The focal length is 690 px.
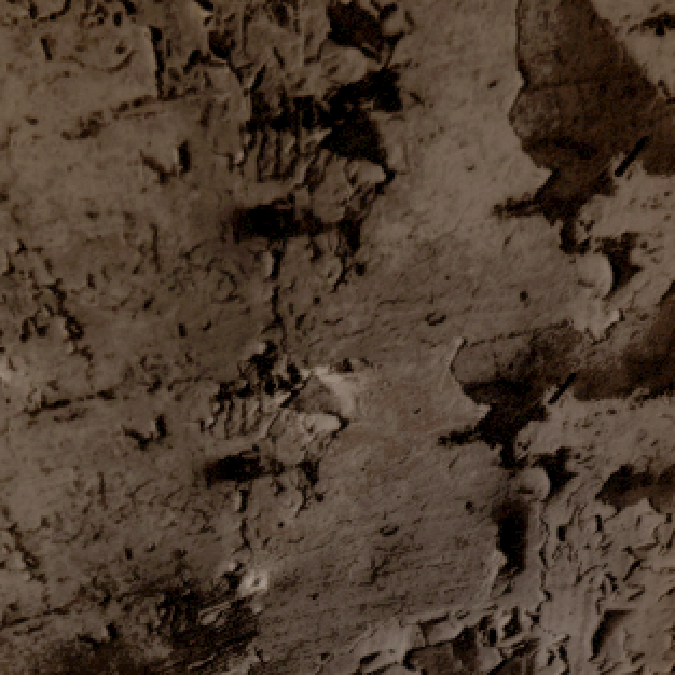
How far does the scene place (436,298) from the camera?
1.47 metres

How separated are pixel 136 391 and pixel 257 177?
0.47 meters

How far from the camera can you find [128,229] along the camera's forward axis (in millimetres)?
1215

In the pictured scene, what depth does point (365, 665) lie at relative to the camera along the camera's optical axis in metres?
1.78

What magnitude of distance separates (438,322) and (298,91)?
1.84ft

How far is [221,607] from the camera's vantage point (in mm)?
1571

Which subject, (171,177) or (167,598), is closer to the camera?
(171,177)

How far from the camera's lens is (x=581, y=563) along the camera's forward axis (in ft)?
6.25

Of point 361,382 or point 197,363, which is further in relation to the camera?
point 361,382

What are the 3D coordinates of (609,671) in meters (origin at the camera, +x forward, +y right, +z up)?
(2.11, 0.79, -0.99)

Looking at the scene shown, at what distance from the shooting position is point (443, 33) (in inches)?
50.6

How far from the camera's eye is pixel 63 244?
1186 mm

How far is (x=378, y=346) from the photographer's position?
4.81 ft

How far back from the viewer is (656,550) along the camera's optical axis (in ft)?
6.50

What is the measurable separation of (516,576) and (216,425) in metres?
0.95

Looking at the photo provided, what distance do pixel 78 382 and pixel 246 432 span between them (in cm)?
36

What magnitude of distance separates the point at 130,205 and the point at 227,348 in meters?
0.33

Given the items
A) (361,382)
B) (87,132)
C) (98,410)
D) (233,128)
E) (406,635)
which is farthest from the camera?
(406,635)

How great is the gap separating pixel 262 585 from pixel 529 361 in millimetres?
802

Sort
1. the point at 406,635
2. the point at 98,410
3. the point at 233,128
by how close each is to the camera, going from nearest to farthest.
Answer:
the point at 233,128 < the point at 98,410 < the point at 406,635

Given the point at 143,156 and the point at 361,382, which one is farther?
the point at 361,382

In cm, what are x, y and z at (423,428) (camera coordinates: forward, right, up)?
(158, 19, -21)

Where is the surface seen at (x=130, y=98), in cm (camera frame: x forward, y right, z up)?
(114, -35, 40)
